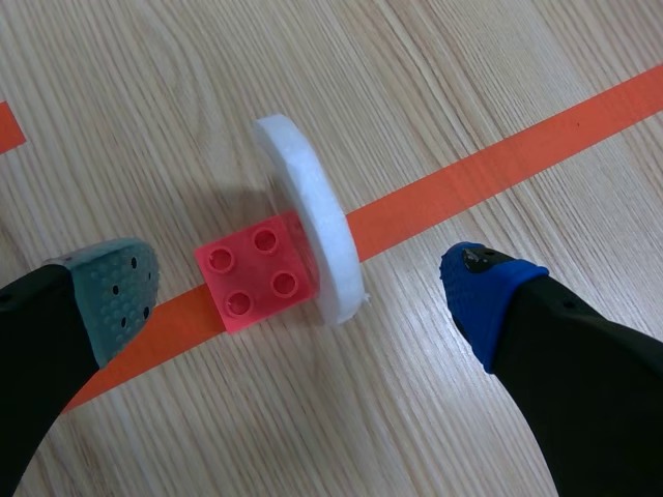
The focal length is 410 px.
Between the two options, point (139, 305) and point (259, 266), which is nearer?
point (139, 305)

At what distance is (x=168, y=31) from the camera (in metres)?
0.18

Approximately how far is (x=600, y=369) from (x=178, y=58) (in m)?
0.19

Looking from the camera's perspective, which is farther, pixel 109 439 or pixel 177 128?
pixel 177 128

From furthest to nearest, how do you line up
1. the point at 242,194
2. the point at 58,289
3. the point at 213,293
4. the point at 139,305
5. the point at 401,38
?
the point at 401,38 → the point at 242,194 → the point at 213,293 → the point at 139,305 → the point at 58,289

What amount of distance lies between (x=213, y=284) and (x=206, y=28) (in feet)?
0.39

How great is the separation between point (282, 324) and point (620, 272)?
0.15 m

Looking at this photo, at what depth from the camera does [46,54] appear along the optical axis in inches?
6.63

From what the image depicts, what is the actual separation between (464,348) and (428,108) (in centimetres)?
10.6

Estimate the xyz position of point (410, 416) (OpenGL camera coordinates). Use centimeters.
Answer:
(2.8, -6.6, -15.7)

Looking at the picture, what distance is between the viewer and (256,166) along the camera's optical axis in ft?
0.56

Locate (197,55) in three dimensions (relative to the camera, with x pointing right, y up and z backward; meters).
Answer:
(-0.062, 0.084, -0.176)

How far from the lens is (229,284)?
14.2cm

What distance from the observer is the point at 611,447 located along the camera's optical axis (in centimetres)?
6.7

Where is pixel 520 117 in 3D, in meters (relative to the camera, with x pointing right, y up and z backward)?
(0.085, 0.060, -0.187)

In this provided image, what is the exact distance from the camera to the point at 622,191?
185mm

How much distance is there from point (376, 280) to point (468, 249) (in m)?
0.06

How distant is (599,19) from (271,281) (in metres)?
0.21

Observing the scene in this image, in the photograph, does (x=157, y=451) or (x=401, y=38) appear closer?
(x=157, y=451)

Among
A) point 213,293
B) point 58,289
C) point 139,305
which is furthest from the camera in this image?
point 213,293

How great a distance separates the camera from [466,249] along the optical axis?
0.11 metres

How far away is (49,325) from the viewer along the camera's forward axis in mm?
82

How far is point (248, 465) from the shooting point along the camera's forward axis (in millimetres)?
148
